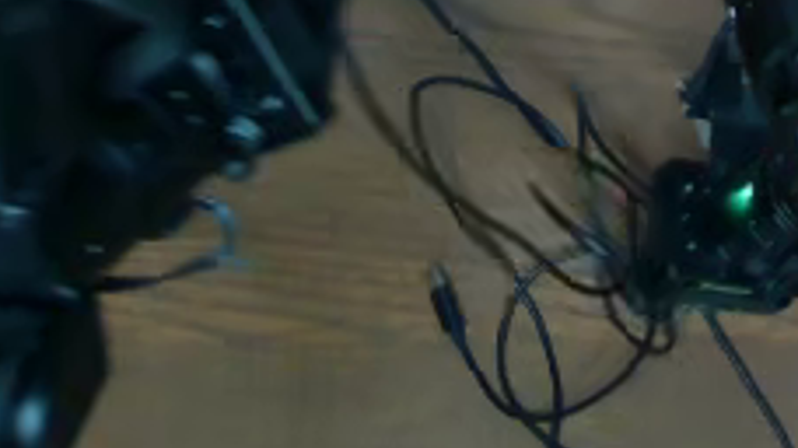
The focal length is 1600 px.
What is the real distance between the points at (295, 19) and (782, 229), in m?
0.281
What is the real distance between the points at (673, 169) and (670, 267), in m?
0.054
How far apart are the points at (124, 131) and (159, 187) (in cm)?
2.1
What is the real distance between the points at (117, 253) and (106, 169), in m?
0.028
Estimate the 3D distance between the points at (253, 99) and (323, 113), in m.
0.026
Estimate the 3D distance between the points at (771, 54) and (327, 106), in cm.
28.9
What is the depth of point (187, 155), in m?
0.525
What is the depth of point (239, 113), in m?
0.543
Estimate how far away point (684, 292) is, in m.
0.826
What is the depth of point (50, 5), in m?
0.429
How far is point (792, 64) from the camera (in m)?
0.717
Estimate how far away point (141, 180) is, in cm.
51.3
